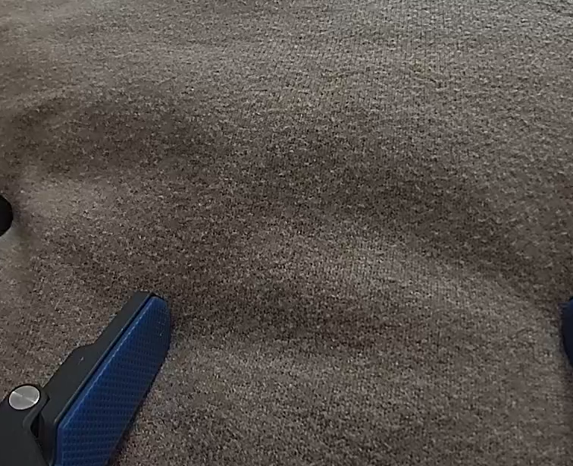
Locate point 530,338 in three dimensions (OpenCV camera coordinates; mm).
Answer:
(53, 25, 92)

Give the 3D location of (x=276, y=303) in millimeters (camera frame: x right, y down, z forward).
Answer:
(-3, 16, 107)

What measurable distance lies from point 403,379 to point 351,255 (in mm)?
31

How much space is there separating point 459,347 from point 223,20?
0.459ft

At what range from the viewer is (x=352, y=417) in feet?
0.298

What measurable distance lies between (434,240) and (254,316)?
4.6cm

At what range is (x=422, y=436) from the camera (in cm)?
8.6

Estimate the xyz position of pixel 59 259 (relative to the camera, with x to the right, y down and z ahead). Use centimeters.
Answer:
(-6.6, 1.0, 12.4)

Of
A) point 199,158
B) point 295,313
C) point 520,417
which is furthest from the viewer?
point 199,158

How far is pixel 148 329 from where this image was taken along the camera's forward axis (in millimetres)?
101

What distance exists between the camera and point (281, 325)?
10.5 centimetres

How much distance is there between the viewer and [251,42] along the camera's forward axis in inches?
5.98

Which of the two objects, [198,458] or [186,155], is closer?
[198,458]

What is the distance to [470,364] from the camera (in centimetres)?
9.1

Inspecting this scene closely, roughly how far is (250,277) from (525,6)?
0.135 meters

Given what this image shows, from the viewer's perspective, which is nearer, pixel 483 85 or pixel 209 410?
pixel 209 410

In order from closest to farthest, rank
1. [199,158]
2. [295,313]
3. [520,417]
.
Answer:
[520,417]
[295,313]
[199,158]

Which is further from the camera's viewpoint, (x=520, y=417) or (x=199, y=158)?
(x=199, y=158)

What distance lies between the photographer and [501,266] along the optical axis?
10.1 cm

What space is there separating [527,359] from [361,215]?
0.052 meters

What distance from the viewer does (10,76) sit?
0.171 m

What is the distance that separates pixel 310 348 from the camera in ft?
0.333
